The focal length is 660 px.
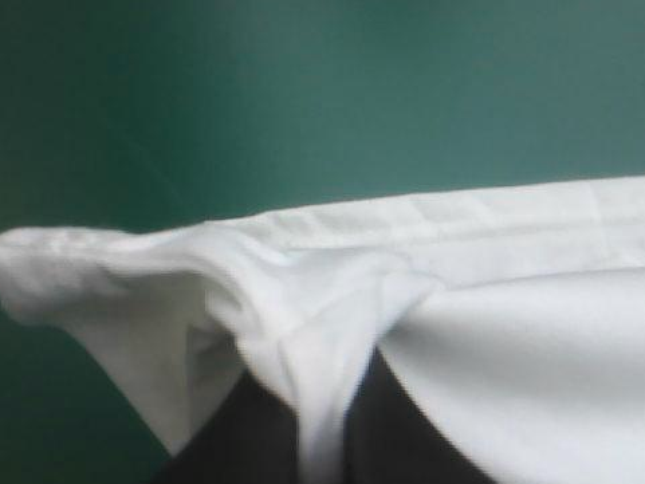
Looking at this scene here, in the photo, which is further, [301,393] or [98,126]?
[98,126]

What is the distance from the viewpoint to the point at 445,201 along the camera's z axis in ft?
0.910

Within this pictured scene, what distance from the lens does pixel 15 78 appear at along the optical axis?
301mm

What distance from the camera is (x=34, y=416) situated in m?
0.250

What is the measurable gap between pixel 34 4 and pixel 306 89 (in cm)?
14.1

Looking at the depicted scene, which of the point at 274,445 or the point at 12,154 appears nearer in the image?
the point at 274,445

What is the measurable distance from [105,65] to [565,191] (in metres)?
0.213

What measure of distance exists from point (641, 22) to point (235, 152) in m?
0.202

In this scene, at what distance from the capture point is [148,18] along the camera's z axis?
313mm

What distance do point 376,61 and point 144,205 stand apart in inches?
4.90

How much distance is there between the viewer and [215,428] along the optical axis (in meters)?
0.083

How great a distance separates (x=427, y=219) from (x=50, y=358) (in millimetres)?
157

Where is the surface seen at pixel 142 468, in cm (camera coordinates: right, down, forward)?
(-6.4, 8.0, 24.3)

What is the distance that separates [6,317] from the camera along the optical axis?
10.30 inches

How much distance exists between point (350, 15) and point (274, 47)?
4.1 centimetres

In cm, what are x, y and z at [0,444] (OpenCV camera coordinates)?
(-11.6, 7.3, 24.7)

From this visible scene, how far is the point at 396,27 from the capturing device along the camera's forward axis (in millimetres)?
311

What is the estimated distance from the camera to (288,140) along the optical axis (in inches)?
11.41

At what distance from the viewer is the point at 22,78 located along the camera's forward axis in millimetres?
301

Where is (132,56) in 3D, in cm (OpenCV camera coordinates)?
(-8.9, -8.7, 30.5)

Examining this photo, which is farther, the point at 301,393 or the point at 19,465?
the point at 19,465
